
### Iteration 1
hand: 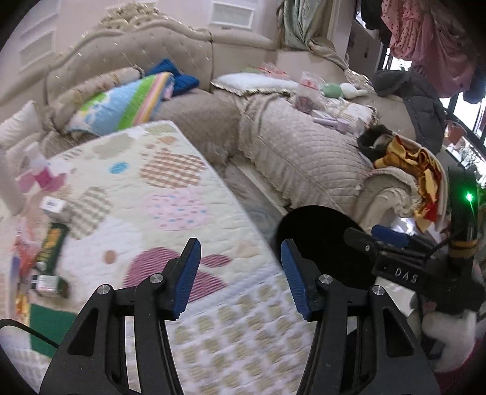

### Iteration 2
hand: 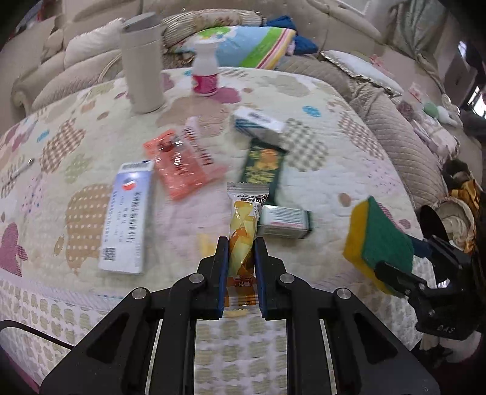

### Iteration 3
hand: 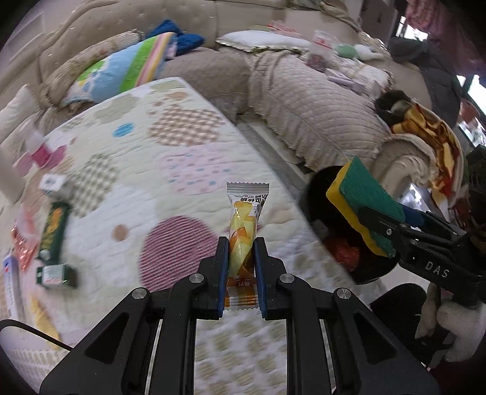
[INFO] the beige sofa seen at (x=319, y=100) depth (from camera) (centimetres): 67
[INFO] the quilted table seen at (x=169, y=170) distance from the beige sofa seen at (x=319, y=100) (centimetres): 72
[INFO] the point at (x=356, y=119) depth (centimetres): 58
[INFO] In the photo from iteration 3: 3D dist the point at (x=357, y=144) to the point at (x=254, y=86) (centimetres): 69
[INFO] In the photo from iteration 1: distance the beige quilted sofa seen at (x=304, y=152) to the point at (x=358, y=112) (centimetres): 54
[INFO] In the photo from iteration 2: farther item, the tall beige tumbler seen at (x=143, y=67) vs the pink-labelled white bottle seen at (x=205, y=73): pink-labelled white bottle
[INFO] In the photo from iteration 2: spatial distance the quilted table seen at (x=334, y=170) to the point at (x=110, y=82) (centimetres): 55
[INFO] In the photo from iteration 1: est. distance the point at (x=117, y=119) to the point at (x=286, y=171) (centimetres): 90
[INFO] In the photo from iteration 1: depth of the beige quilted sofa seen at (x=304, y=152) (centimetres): 79
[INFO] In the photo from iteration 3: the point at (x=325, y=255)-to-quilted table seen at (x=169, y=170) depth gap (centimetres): 5
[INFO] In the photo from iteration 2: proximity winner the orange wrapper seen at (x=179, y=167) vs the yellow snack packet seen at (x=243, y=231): yellow snack packet
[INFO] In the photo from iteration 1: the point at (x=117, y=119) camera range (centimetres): 72
